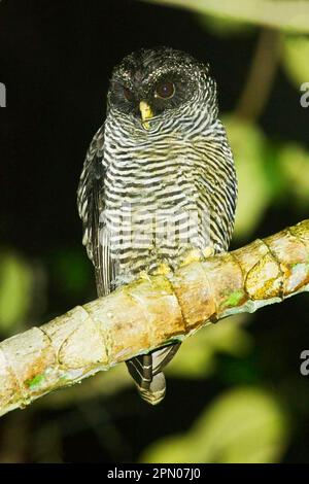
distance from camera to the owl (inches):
38.7
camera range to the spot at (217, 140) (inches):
39.9
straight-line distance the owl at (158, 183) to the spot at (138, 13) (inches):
10.1
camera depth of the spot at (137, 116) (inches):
39.8
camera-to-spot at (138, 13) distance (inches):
44.9
